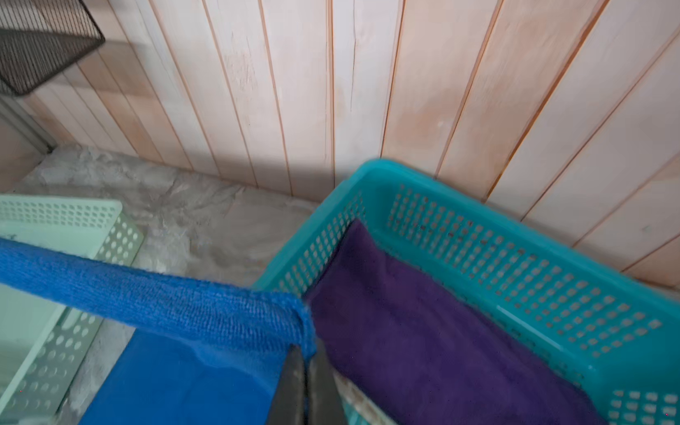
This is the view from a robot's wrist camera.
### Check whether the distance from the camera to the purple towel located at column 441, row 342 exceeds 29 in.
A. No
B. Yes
A

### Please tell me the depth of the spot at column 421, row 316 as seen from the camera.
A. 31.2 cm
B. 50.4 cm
A

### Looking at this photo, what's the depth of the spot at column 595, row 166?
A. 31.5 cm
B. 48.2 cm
A

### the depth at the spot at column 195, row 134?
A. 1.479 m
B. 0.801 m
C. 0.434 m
C

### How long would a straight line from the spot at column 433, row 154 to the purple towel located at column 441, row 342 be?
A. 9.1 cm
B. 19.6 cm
B

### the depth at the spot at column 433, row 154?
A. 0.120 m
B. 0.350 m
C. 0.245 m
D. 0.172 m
B

